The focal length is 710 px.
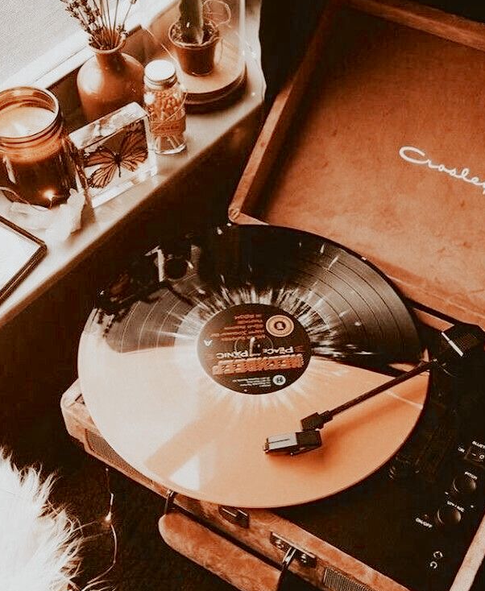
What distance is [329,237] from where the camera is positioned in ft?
3.49

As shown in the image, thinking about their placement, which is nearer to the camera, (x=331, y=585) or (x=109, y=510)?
(x=331, y=585)

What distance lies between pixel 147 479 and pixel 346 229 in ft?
1.52

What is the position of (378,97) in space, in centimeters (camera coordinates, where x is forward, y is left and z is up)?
(107, -21, 30)

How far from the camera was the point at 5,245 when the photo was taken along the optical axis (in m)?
0.99

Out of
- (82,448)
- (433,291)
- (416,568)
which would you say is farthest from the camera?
(82,448)

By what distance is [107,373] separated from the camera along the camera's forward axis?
883mm

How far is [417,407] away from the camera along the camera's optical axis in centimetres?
86

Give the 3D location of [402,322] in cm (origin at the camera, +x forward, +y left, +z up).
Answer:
(93, -21, -4)

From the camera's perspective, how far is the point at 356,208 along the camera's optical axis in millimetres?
1060

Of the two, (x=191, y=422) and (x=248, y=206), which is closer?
(x=191, y=422)

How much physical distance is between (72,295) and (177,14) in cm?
53

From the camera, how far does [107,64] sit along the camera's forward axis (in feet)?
3.44

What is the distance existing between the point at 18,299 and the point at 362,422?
480 millimetres

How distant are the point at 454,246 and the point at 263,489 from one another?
1.48 ft

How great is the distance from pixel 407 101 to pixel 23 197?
1.92 ft

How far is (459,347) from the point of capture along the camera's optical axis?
2.79 feet

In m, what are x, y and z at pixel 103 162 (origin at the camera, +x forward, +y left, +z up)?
(1.03, 0.20, 0.19)

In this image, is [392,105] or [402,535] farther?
[392,105]

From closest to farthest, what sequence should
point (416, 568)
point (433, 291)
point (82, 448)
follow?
point (416, 568), point (433, 291), point (82, 448)

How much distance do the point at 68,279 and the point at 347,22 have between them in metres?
0.58

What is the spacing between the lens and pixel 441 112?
1037 mm

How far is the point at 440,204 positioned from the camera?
102 centimetres
